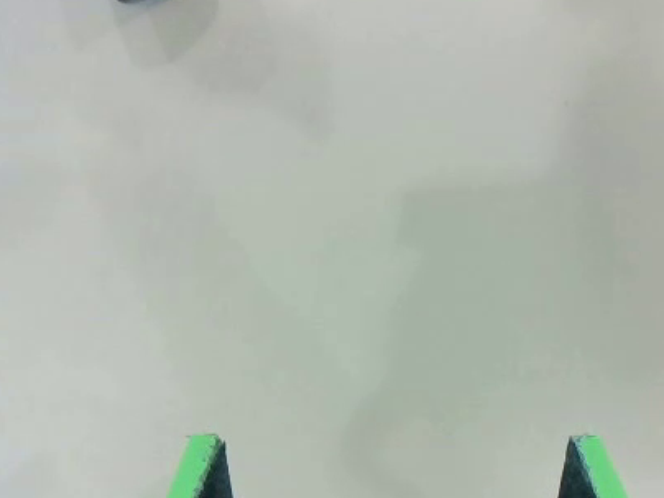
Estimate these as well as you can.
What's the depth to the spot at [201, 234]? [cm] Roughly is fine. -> 32 centimetres
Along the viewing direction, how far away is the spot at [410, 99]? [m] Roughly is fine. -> 0.31 metres
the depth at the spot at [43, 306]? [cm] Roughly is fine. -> 32 centimetres
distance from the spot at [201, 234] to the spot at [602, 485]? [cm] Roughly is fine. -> 25 centimetres
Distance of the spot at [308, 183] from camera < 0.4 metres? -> yes
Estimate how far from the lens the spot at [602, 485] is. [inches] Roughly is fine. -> 4 inches
